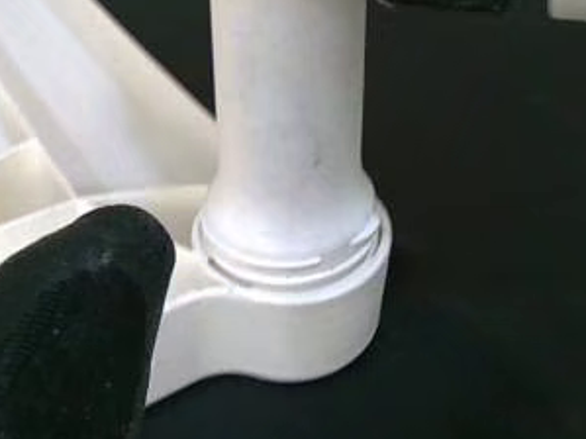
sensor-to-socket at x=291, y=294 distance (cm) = 21.3
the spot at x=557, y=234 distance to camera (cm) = 28.6
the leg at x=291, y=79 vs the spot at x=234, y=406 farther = spot at x=234, y=406
